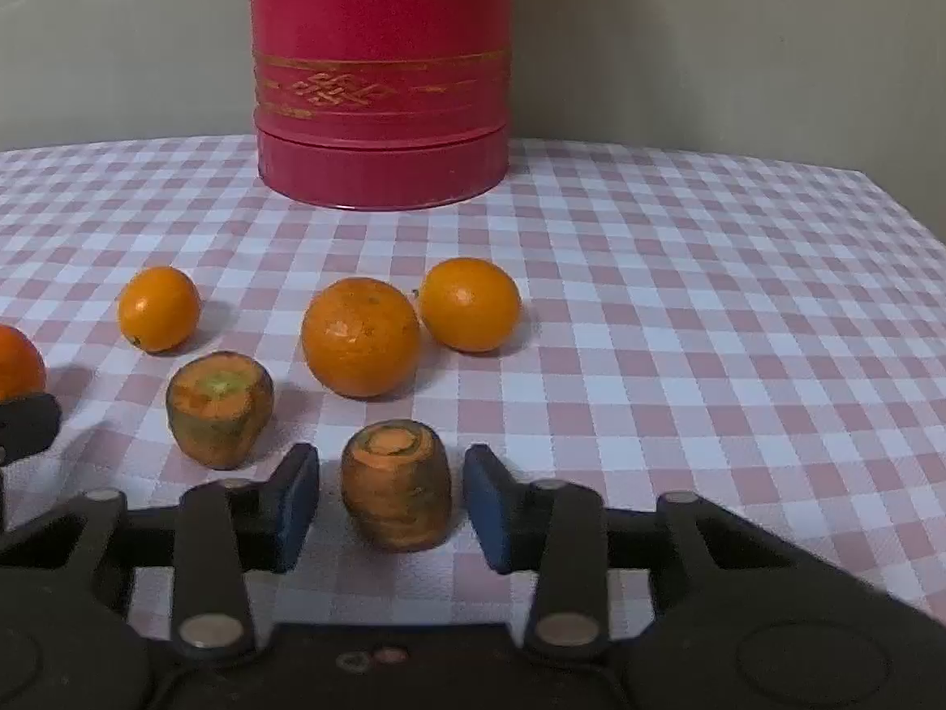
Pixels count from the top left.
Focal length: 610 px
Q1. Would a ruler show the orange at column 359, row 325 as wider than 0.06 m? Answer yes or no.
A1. No

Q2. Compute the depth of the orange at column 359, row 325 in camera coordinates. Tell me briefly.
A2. It's roughly 0.185 m from the lens.

